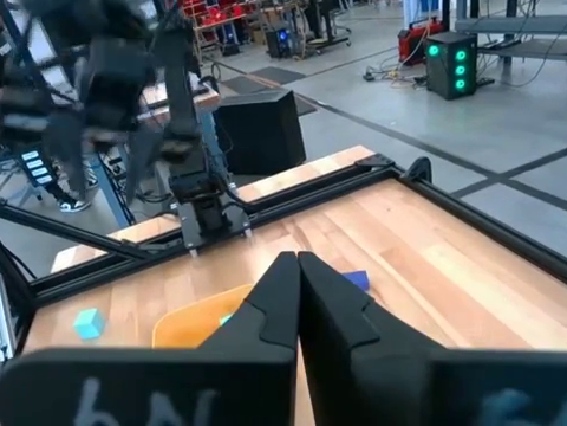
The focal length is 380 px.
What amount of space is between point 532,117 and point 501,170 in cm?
85.1

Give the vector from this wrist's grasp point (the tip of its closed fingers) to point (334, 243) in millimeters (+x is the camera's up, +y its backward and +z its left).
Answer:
(-31, -522, -80)

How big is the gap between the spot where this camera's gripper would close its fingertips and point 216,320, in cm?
41.5

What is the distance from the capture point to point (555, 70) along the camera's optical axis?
3.490 metres

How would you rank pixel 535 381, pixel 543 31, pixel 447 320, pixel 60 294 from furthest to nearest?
pixel 543 31
pixel 60 294
pixel 447 320
pixel 535 381

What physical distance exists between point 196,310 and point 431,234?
14.55 inches

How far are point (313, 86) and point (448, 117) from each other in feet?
6.521

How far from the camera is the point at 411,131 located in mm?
2974

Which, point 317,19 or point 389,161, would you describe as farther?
point 317,19

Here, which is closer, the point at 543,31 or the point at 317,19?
the point at 543,31

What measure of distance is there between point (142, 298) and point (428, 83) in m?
3.811

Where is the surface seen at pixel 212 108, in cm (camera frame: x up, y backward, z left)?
(50.9, -183.0, 35.0)

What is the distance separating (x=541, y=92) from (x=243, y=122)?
241.9 centimetres

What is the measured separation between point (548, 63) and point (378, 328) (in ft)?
15.162

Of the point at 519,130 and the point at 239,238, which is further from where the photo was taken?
the point at 519,130

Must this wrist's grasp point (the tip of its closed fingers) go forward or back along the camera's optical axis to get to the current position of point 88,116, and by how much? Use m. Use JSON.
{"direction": "forward", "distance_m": 0.225}

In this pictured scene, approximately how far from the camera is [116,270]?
66.3 centimetres

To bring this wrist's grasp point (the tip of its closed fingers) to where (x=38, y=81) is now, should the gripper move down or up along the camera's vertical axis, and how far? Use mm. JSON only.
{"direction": "up", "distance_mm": 138}

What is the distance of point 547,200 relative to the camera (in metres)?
1.942

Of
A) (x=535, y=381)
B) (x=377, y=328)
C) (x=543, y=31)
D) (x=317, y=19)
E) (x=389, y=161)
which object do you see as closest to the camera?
(x=535, y=381)

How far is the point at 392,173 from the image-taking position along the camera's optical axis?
76.3cm

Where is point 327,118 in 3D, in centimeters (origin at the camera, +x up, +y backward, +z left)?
(88.6, -361.6, -41.0)

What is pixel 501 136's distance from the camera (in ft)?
8.635

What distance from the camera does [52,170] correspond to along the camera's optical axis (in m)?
1.747

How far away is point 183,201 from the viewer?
0.673 m

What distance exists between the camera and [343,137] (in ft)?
10.316

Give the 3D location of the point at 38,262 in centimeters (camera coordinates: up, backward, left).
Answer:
(-29.5, -217.3, 147.0)
